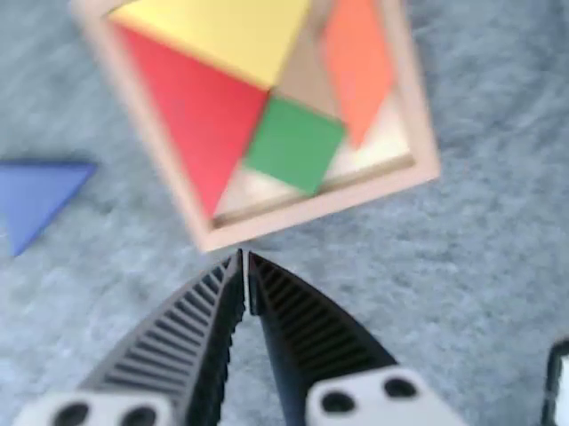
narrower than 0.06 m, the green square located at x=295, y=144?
Yes.

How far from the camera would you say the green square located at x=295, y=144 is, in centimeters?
Estimated at 17.6 cm.

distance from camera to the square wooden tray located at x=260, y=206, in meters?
Roughly 0.191 m.

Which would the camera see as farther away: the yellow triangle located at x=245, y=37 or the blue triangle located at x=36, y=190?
That would be the blue triangle.

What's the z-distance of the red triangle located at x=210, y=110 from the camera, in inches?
About 6.7 in from the camera.

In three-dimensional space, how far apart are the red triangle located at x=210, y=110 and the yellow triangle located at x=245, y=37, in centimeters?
That's roughly 3.2 cm.

